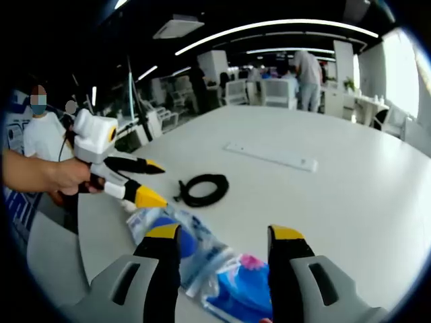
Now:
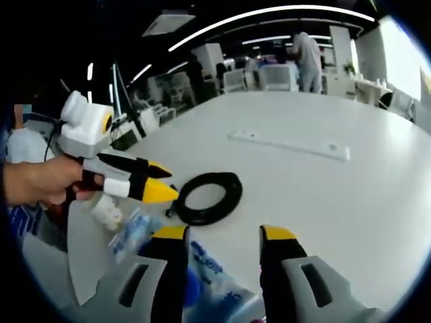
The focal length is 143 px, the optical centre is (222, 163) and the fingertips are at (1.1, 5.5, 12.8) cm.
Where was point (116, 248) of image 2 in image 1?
[134, 223]
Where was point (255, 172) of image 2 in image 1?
[240, 176]
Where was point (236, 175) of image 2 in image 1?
[225, 177]
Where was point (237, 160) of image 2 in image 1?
[228, 166]
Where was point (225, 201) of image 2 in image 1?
[217, 192]
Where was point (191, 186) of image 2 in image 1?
[194, 182]
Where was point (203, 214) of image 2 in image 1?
[200, 200]
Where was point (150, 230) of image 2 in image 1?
[163, 210]
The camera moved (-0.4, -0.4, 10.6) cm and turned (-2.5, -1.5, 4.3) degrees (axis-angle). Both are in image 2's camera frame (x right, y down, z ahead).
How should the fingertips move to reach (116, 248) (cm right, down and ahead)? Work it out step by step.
Same point in image 1: (134, 223)
Lens distortion: too large to triangulate
Depth by eye ≈ 14.9 cm
Right of the camera ≈ -17.0 cm
Down from the camera ≈ 13.6 cm
Offset = (right, down, depth) - fingertips = (-17.0, 13.6, 14.9) - (1.1, 5.5, 12.8) = (-18.1, 8.1, 2.1) cm
Would the fingertips close on that exact spot? no
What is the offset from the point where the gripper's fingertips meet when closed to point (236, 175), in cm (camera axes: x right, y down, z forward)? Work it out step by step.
Same point in image 1: (225, 177)
Lens distortion: small
Without the rotation = (225, 177) rotated by (2.5, 1.5, -4.3) degrees = (230, 170)
Shift in x = 230 - 236 = -6 px, too small to triangulate
Depth by eye ≈ 23.5 cm
Right of the camera = (x - centre x) × depth / focal length = (236 - 222) × 23.5 / 143 = 2.3 cm
Down from the camera = (y - centre y) × depth / focal length = (175 - 163) × 23.5 / 143 = 2.0 cm
Offset = (right, down, depth) - fingertips = (2.3, 2.0, 23.5) - (1.1, 5.5, 12.8) = (1.2, -3.5, 10.7) cm
Would the fingertips close on that exact spot? no
